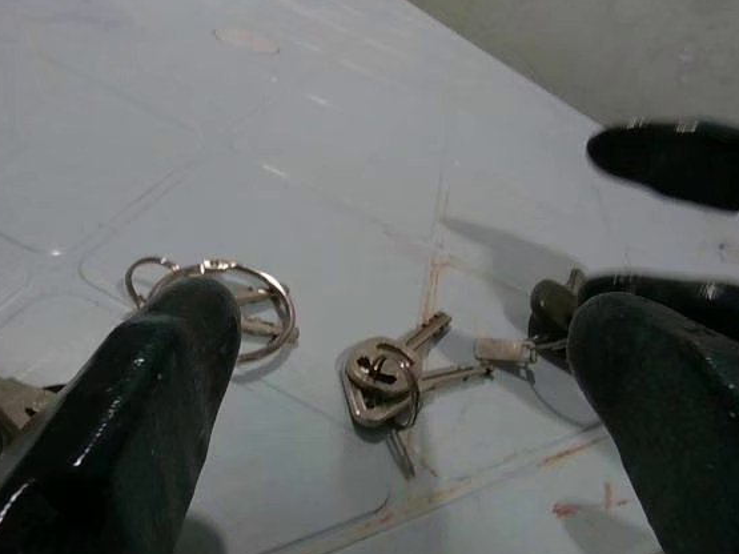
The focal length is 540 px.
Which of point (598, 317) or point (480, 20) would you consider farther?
point (480, 20)

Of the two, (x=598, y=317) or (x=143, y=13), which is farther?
(x=143, y=13)

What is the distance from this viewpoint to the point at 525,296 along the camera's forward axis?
238 mm

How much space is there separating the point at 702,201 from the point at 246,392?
176 millimetres

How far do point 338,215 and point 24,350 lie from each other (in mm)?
137

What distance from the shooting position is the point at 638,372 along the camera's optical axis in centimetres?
8.4

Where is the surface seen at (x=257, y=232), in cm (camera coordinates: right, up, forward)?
(-4.3, 1.7, 20.8)

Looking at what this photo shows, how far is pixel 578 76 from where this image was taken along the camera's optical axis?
835mm

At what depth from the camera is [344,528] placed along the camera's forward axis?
0.126 meters

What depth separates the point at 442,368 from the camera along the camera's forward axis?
18.0 cm

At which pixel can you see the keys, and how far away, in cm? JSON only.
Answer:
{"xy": [390, 377], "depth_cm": 16.3}

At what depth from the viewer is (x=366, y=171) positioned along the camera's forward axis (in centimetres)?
28.9

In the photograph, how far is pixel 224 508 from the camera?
0.120 m

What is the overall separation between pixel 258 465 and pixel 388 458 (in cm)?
3.5

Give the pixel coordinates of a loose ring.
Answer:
[290, 305]

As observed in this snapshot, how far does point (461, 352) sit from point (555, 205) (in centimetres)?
18.7

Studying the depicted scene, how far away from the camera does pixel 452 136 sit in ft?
1.263

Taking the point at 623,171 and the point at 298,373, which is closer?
the point at 298,373

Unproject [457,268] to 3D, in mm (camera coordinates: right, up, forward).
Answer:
(38, 4, 238)
